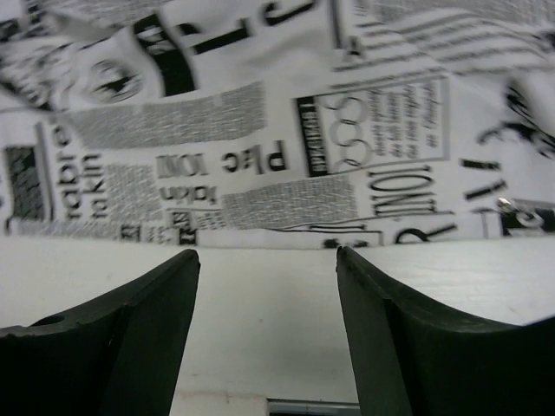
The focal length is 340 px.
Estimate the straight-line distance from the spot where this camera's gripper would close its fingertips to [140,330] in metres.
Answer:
0.07

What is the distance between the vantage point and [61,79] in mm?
292

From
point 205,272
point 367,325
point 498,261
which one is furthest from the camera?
point 205,272

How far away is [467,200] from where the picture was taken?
0.24 metres

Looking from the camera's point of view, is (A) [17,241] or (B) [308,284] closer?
(B) [308,284]

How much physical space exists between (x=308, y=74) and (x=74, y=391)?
239mm

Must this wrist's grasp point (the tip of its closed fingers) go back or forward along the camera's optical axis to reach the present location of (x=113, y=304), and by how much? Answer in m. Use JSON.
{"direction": "back", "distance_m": 0.064}

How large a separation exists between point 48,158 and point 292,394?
0.30 m

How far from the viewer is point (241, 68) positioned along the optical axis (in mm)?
260

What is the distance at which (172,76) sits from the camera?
27.2 centimetres

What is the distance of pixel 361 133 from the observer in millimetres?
250

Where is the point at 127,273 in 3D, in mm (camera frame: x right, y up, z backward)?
(-139, -57, -311)

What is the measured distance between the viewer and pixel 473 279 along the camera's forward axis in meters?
0.25

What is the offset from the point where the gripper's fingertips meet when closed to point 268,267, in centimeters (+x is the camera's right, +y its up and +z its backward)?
(-0.4, -2.7, -13.2)

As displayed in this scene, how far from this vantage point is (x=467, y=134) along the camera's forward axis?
235mm

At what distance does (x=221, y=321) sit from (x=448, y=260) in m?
0.19

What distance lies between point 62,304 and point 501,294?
0.39 metres

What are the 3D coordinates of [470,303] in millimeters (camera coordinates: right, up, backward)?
(142, -69, -252)

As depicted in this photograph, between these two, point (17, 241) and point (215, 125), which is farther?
point (17, 241)

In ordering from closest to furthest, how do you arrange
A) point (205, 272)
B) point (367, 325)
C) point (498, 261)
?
point (367, 325)
point (498, 261)
point (205, 272)

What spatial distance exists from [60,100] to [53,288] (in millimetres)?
179

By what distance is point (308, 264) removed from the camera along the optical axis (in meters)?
0.27

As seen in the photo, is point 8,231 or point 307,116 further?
point 8,231

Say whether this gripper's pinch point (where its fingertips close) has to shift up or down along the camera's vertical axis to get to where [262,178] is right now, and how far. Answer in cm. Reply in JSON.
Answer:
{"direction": "up", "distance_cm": 4.5}

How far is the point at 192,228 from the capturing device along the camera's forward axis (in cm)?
29.0

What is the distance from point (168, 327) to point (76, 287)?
0.27 m

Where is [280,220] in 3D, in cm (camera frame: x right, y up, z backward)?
(0.1, -0.8, -27.2)
